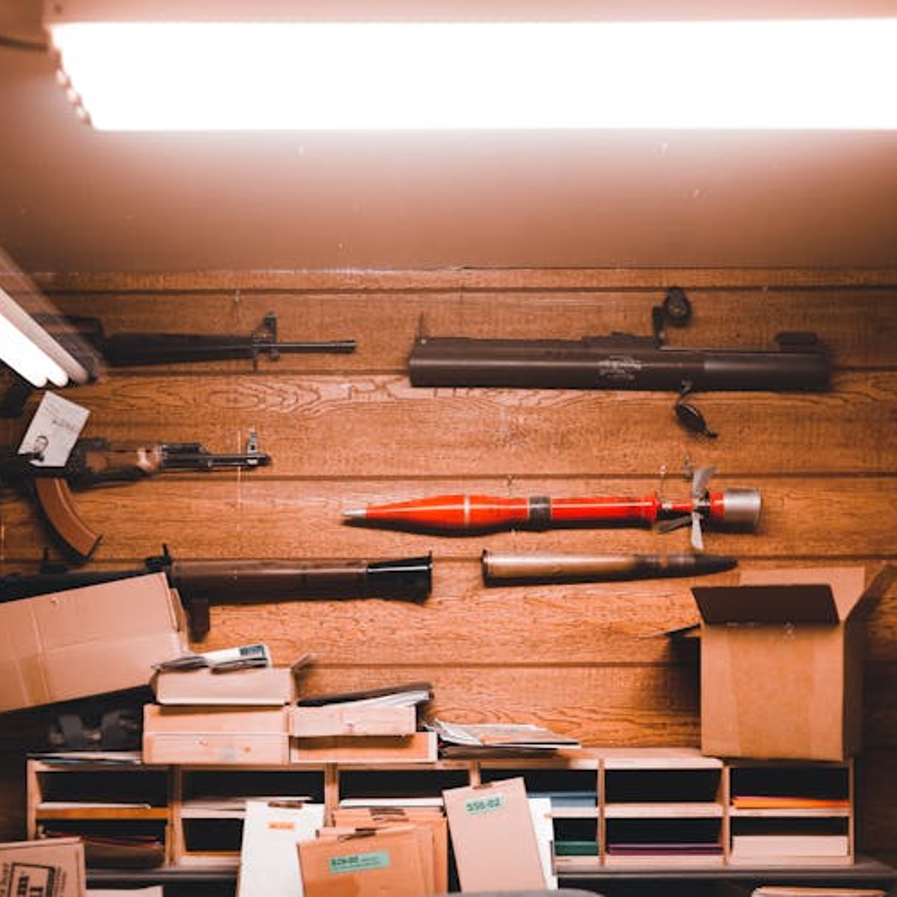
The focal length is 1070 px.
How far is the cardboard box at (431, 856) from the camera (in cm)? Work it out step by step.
Endpoints: (334, 811), (447, 887)
True span ~ 35.1 cm
Span in pixels = sqrt((447 - 334)**2 + (887 - 811)**2) = 136 px
Depth = focal length * true span / span in pixels = 1070 * 35.1 / 136 = 276.2 cm
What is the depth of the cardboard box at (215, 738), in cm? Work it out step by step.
Endpoints: (142, 734), (288, 738)
True span ~ 38.6 cm
Span in pixels = sqrt((288 - 142)**2 + (738 - 734)**2) = 146 px
Depth = focal length * true span / span in pixels = 1070 * 38.6 / 146 = 282.9 cm
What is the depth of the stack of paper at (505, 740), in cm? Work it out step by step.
Endpoints: (437, 736), (580, 743)
True span ~ 38.0 cm
Span in pixels = sqrt((580 - 437)**2 + (743 - 736)**2) = 143 px
Depth = focal length * true span / span in pixels = 1070 * 38.0 / 143 = 284.3 cm
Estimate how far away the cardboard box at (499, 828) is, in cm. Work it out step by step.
Endpoints: (490, 782), (510, 890)
True span ~ 27.8 cm
Span in pixels = sqrt((510 - 490)**2 + (890 - 782)**2) = 110 px
Depth = focal length * true span / span in pixels = 1070 * 27.8 / 110 = 270.4 cm
